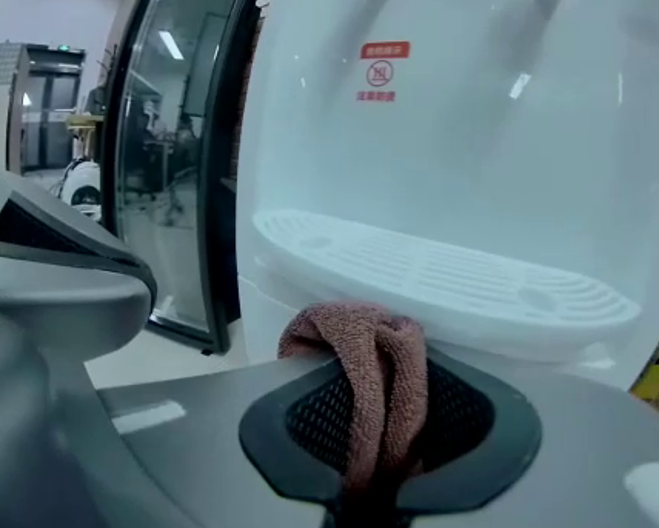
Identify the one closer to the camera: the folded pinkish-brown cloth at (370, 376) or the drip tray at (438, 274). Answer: The folded pinkish-brown cloth, by the look of it.
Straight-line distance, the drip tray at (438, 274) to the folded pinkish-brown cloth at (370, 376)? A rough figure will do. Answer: 52 millimeters or so.
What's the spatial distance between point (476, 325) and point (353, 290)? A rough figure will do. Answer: Straight line: 48 millimeters.
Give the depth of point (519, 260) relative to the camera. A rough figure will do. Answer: Estimated at 99 millimeters.
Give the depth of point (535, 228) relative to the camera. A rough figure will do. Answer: 90 millimeters from the camera.
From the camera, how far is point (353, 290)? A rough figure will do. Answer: Its depth is about 93 millimeters.
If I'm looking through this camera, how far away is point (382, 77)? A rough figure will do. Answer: About 114 millimeters.
